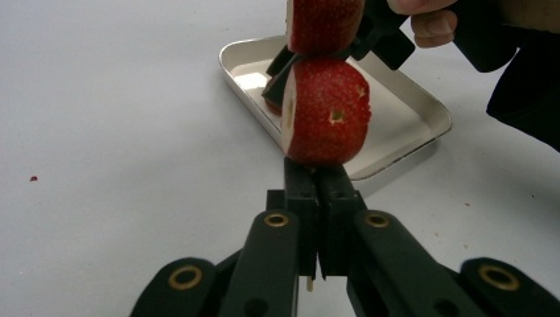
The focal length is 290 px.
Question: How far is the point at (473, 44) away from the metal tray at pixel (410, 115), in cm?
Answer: ~8 centimetres

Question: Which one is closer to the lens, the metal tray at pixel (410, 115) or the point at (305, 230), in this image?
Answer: the point at (305, 230)

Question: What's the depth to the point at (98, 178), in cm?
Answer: ~15 centimetres

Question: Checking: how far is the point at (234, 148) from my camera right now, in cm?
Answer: ~18 centimetres

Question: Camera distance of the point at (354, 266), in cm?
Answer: ~7 centimetres

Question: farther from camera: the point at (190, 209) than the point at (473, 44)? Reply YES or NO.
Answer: NO

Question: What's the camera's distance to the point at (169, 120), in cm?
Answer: ~19 centimetres

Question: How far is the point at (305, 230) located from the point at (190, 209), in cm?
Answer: ~9 centimetres

